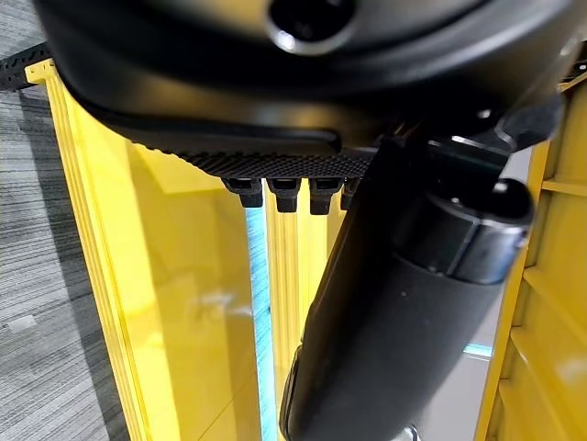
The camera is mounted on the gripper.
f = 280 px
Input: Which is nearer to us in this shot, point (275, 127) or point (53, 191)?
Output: point (275, 127)
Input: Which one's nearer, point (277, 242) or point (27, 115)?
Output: point (277, 242)
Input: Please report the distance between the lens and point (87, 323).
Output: about 660 millimetres
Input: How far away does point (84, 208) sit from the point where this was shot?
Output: about 451 millimetres
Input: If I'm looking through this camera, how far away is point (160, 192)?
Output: about 570 millimetres
